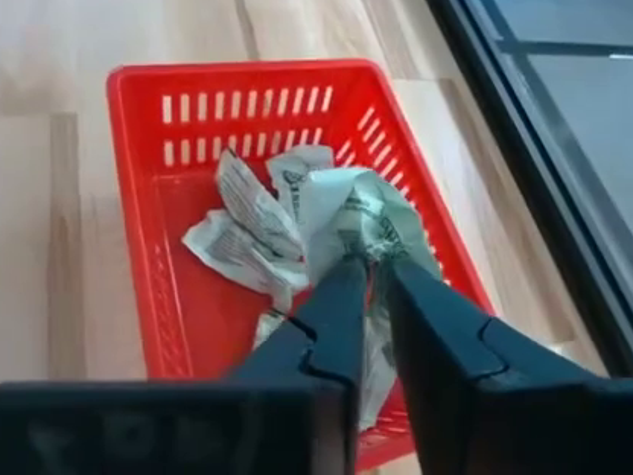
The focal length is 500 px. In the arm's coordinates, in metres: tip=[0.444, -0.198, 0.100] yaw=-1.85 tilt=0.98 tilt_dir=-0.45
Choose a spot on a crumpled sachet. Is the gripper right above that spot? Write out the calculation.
Crumpled sachet: at (361, 213)
Spot straight below the gripper: (299, 395)
Gap right in the image ≈ -0.009 m, after correcting for the viewing angle (in raw pixels, the point is right of the landing spot)
Gap up in the image ≈ 0.010 m
Image right, in the arm's axes = (cos(yaw), sin(yaw)) = (cos(-1.85), sin(-1.85)) = (-0.276, -0.961)
Image up, in the arm's axes = (-sin(yaw), cos(yaw)) = (0.961, -0.276)
Move = gap right · image right + gap up · image up = -0.009 · (-0.276, -0.961) + 0.010 · (0.961, -0.276) = (0.012, 0.006) m
Goal = tip + move = (0.444, -0.198) + (0.012, 0.006) = (0.456, -0.192) m
Length of the move = √(0.012² + 0.006²) = 0.013 m
Lined up (within 0.02 m)? 0.013 < 0.02, so yes
